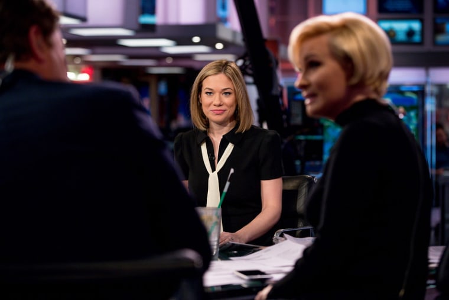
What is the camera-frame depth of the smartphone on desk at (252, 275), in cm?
168.2
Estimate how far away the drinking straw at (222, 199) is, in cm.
190.4
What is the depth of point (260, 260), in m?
1.847
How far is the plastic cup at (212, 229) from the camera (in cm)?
189.9
